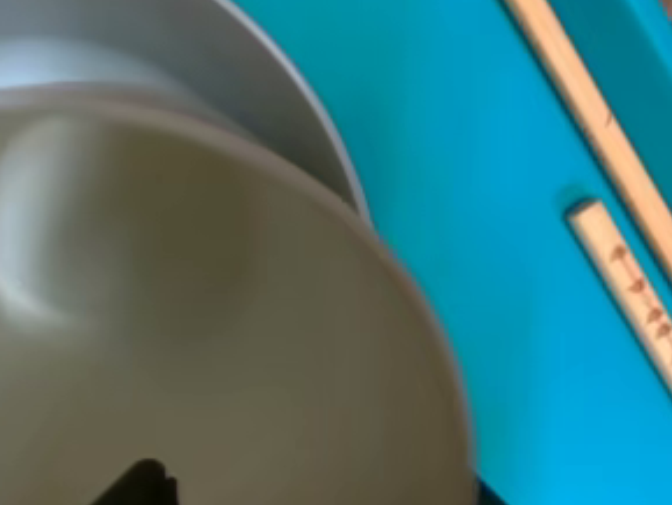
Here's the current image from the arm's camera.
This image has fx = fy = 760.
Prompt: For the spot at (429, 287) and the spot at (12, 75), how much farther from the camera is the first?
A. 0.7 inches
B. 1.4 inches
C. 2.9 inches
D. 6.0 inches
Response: B. 1.4 inches

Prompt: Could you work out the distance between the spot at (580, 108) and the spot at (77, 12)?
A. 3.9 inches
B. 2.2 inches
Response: A. 3.9 inches

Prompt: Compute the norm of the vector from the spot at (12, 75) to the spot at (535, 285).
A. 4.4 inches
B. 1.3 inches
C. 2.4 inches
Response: A. 4.4 inches

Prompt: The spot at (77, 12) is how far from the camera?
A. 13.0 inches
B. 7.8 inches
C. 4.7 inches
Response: C. 4.7 inches

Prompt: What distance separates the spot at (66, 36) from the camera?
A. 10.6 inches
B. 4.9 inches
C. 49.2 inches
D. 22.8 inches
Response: B. 4.9 inches

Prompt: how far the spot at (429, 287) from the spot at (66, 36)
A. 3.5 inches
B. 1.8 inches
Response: A. 3.5 inches

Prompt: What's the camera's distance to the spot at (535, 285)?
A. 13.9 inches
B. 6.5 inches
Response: B. 6.5 inches

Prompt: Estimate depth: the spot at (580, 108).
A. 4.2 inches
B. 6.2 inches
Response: B. 6.2 inches

